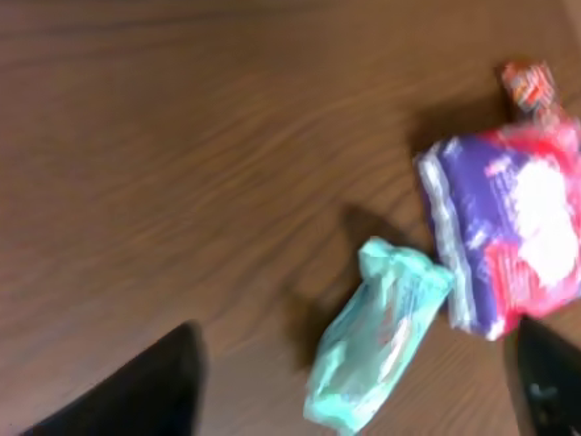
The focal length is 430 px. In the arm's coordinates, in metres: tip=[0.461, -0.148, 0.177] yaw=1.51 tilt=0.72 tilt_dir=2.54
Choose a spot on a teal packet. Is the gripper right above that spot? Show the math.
Teal packet: at (370, 339)
Where the gripper would land: (224, 301)
Offset right in the picture ≈ 0.082 m
Offset up in the picture ≈ -0.022 m
Picture right, in the arm's axes = (cos(yaw), sin(yaw)) = (cos(1.51), sin(1.51)) = (0.061, 0.998)
Picture up, in the arm's axes = (-sin(yaw), cos(yaw)) = (-0.998, 0.061)
Move = offset right × picture right + offset up × picture up = 0.082 × (0.061, 0.998) + (-0.022) × (-0.998, 0.061) = (0.027, 0.080) m
Target = tip + move = (0.461, -0.148) + (0.027, 0.080) = (0.488, -0.068) m
Length of the move = √(0.027² + 0.080²) = 0.084 m
Lined up (within 0.02 m)? 0.084 ≥ 0.02, so no
